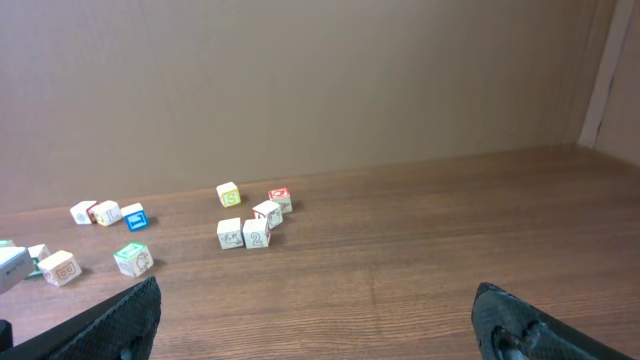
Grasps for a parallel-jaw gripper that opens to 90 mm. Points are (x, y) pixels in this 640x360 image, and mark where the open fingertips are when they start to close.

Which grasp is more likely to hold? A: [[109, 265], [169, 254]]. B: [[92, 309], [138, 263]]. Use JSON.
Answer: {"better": "A", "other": "finger_hits_object"}

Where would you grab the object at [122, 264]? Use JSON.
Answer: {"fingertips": [[102, 275], [169, 256]]}

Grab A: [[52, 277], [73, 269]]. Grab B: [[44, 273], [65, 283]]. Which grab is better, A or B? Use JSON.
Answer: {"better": "B", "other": "too_narrow"}

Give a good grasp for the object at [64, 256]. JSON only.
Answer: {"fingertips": [[39, 282], [85, 265]]}

